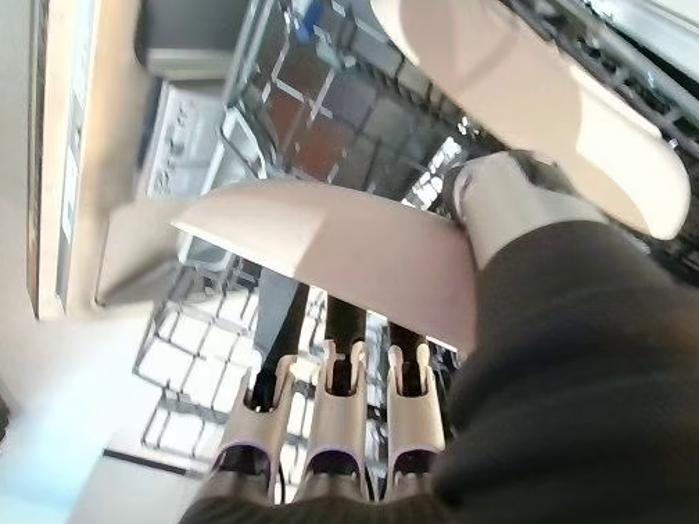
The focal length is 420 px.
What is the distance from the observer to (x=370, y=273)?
9.6cm

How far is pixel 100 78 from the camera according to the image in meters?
0.313

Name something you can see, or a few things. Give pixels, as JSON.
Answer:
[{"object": "slotted plate", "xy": [529, 85]}]

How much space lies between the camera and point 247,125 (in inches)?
12.58

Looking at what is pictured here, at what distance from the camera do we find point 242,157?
333 mm

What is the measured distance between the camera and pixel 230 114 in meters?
0.319

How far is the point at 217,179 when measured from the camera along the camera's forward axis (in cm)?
35.2
